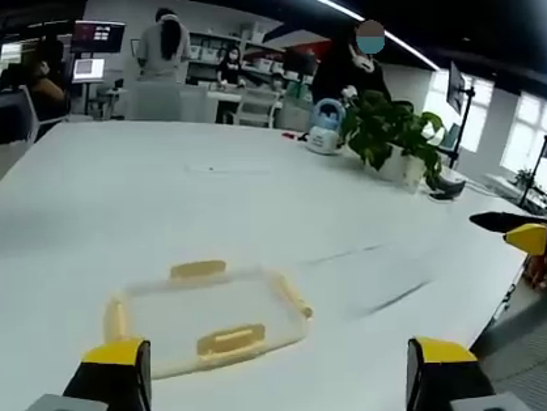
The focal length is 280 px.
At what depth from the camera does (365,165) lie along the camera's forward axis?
96.5 cm

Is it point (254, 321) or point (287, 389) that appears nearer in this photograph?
point (287, 389)

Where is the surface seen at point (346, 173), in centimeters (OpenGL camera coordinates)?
(22.6, 10.1, -84.6)

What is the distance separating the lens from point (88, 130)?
789 millimetres

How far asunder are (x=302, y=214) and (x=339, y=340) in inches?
11.25

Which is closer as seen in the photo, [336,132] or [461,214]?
[461,214]

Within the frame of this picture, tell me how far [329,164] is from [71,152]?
2.595ft

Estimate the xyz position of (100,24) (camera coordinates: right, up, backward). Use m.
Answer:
(-1.950, 2.001, -2.118)

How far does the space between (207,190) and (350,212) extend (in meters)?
0.290

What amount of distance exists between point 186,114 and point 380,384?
5.130 ft

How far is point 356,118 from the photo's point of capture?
85.4 centimetres

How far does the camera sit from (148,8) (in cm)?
381.4

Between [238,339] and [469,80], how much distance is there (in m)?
6.776

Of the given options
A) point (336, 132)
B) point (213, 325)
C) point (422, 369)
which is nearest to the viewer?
point (422, 369)

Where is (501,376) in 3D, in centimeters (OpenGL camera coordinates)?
(25.0, -18.9, -18.2)

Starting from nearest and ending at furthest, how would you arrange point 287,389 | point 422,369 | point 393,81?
point 422,369 < point 287,389 < point 393,81

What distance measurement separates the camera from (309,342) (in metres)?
0.242

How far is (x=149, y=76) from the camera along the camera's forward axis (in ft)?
7.287

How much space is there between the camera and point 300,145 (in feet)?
3.544

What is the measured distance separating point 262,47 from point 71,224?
239.30 inches

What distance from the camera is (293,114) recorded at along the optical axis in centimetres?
298.8

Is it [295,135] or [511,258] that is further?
[295,135]

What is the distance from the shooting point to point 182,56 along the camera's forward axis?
232.7 centimetres
